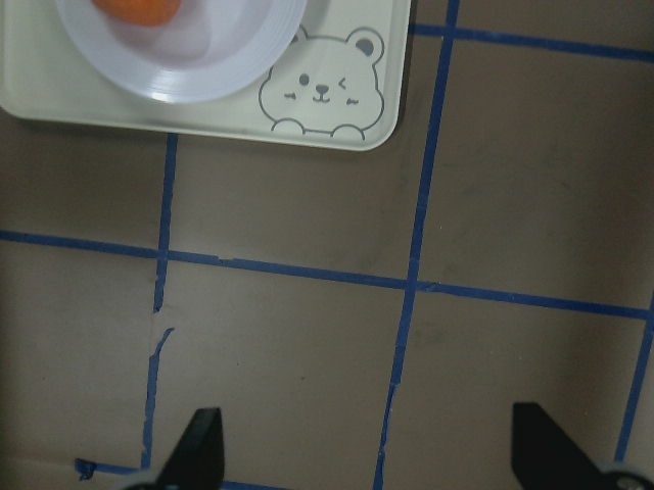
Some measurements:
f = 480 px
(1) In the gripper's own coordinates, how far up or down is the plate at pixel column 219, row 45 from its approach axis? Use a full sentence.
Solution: The up/down move of the end effector in its own frame that lines it up with the plate at pixel column 219, row 45 is 20.8 cm up.
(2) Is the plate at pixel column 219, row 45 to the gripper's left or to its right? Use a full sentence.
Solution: For alignment with the plate at pixel column 219, row 45, the direction of travel is left.
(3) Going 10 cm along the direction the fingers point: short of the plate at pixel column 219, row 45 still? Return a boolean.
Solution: True
